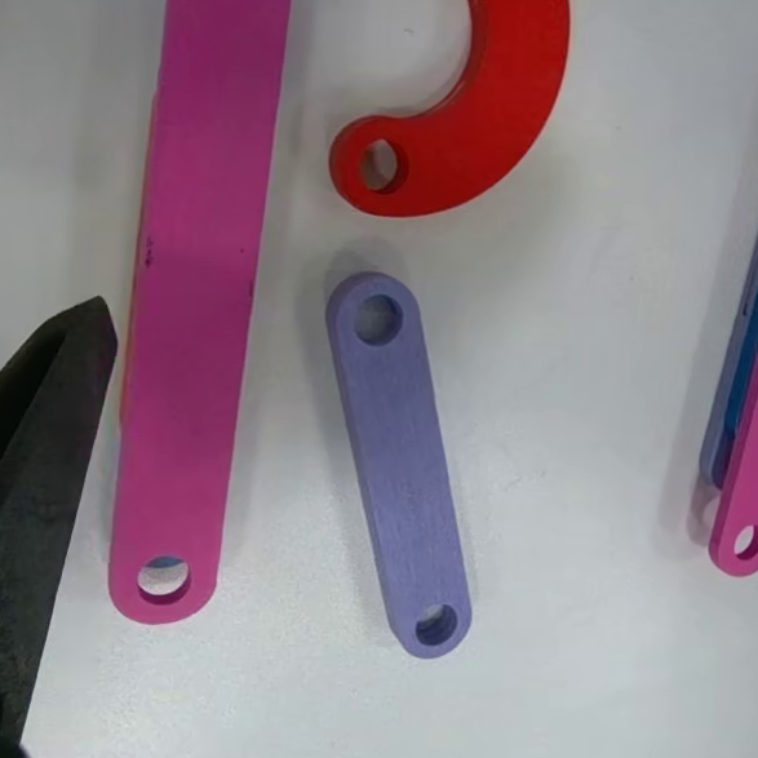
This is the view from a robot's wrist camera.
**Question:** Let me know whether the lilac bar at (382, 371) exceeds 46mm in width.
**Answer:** nope

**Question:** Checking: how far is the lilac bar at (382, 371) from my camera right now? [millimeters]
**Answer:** It's about 164mm away.

